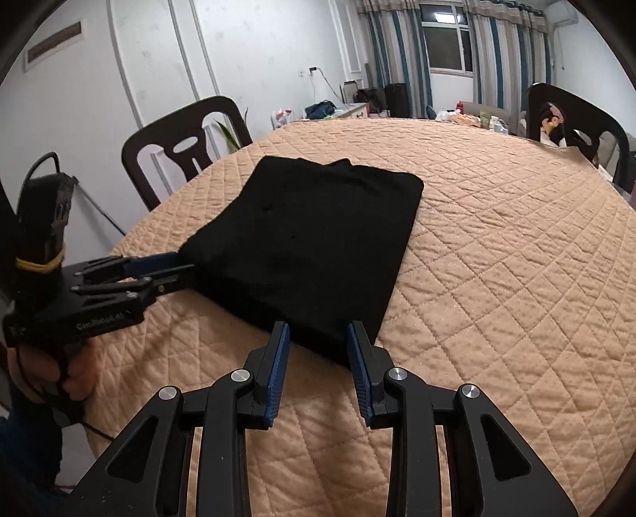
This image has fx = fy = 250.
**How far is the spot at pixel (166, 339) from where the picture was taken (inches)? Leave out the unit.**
6.7

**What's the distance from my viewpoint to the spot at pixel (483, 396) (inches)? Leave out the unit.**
2.3

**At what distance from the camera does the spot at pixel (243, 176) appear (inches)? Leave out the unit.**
15.3

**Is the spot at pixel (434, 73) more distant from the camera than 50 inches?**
yes

